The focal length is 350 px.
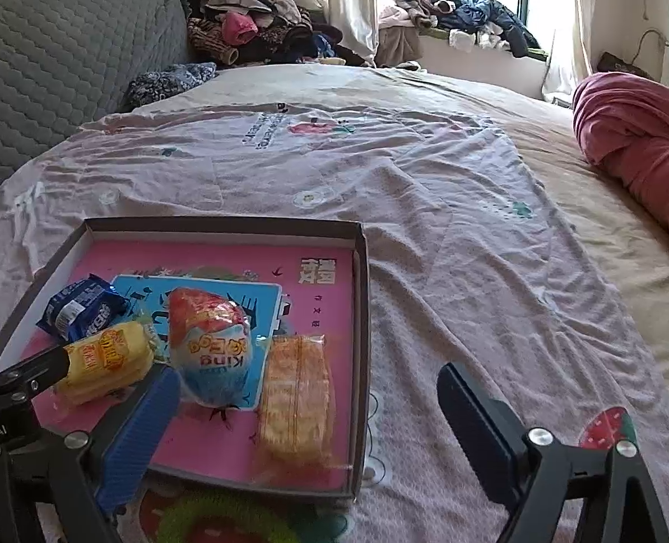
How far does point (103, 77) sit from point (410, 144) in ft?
3.178

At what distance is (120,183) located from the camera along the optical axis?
0.410 meters

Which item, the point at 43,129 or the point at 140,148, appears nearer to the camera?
the point at 140,148

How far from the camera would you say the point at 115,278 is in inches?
11.24

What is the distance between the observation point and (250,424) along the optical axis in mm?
195

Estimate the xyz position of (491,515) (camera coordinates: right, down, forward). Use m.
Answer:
(0.093, 0.140, 0.147)

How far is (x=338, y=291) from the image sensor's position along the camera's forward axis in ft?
0.918

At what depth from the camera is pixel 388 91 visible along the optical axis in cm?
90.0

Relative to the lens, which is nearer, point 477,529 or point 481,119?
point 477,529

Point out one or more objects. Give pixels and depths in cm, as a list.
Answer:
- shallow box (362, 260): 28.1 cm
- orange wafer pack (293, 396): 18.2 cm
- egg-shaped toy packet (210, 343): 18.5 cm
- bedspread (426, 192): 38.9 cm

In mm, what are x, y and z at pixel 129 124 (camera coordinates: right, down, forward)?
(-454, -333, 622)

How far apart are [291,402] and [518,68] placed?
2907mm

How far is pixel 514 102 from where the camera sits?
98.5 centimetres

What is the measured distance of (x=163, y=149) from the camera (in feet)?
1.627

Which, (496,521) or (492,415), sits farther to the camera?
(496,521)

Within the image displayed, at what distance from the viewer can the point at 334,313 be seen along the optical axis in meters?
0.264

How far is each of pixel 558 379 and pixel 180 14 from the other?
1803 millimetres

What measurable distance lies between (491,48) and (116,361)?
112.07 inches
